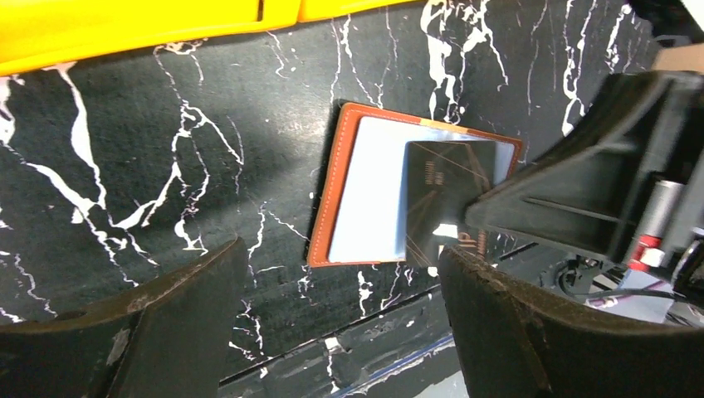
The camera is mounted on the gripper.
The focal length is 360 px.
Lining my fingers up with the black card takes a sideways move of 7 centimeters to the right.
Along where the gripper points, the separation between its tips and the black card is 8 centimeters.
